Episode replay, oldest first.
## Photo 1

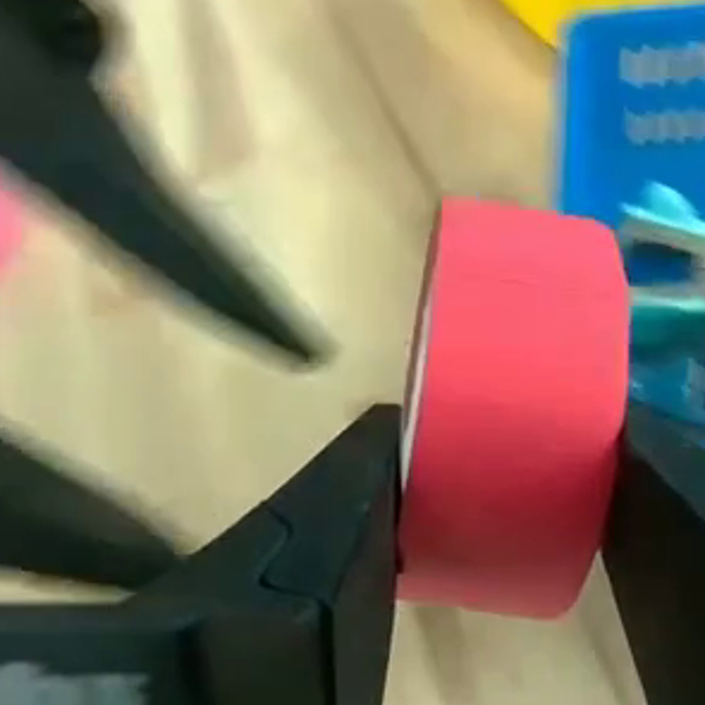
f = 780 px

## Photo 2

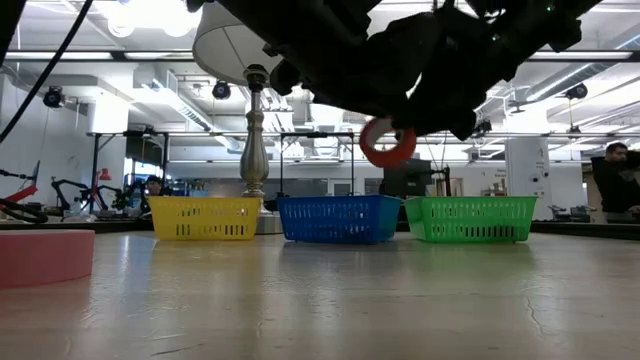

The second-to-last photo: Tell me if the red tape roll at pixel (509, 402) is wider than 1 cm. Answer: Yes.
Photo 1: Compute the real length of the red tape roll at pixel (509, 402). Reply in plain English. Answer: The longest side of the red tape roll at pixel (509, 402) is approximately 5.4 cm.
